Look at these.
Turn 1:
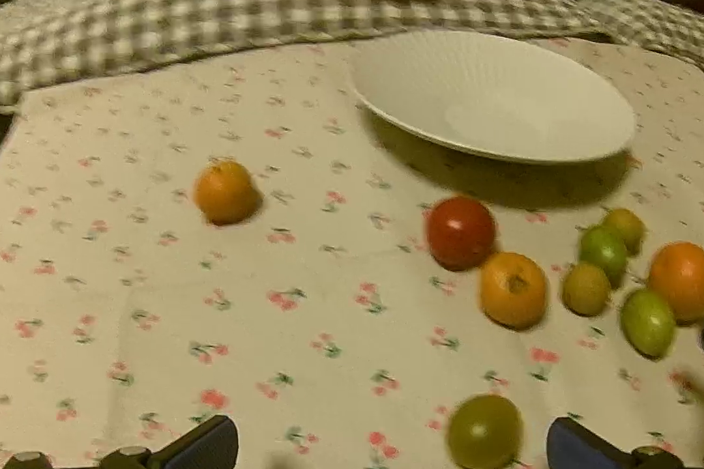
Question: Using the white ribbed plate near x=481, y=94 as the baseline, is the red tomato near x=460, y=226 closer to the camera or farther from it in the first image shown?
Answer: Closer

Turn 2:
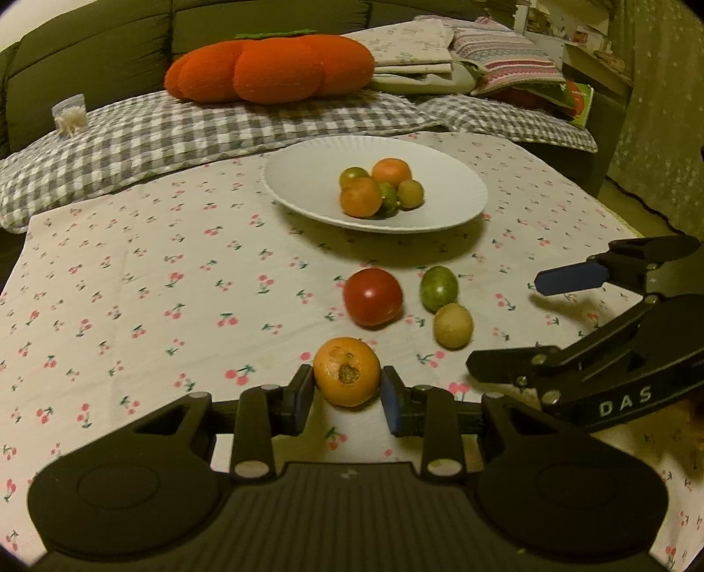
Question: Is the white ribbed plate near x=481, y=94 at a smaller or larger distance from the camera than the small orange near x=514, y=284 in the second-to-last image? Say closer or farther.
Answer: Farther

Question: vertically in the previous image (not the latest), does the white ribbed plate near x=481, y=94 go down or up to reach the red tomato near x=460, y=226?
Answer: Down

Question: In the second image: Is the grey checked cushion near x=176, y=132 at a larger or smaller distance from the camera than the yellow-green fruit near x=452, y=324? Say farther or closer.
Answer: Farther

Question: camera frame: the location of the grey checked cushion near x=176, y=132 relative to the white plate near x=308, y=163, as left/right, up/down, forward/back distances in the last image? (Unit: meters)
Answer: 0.188 m to the left, 0.079 m up and 0.033 m forward

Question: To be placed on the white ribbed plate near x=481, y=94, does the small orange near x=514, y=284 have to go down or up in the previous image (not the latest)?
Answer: Up

